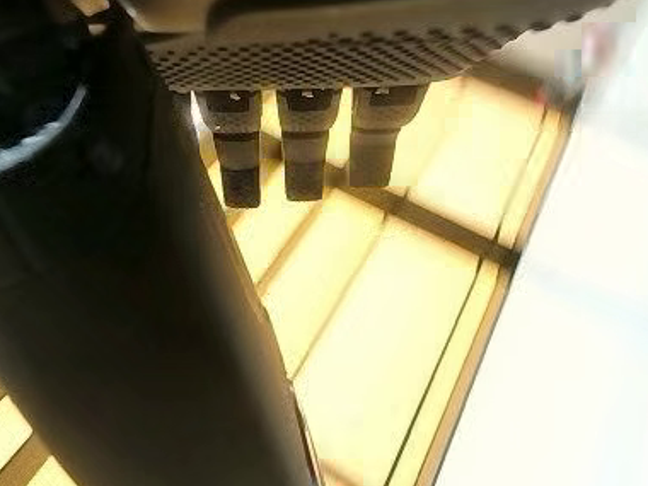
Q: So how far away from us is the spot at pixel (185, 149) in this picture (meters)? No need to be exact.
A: The range from the camera to the spot at pixel (185, 149) is 0.06 m.
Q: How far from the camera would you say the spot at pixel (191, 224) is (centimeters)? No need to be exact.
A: The estimated depth of the spot at pixel (191, 224) from the camera is 6 cm.
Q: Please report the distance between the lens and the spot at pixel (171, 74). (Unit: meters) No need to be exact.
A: The camera sees the spot at pixel (171, 74) at a depth of 0.07 m.
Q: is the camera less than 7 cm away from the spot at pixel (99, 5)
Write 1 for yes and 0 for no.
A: 1
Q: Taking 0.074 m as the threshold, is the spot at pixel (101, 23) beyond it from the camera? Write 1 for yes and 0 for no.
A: 0
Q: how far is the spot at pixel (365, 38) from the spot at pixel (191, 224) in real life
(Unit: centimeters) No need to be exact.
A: Straight-line distance, the spot at pixel (191, 224) to the spot at pixel (365, 38): 3 cm.
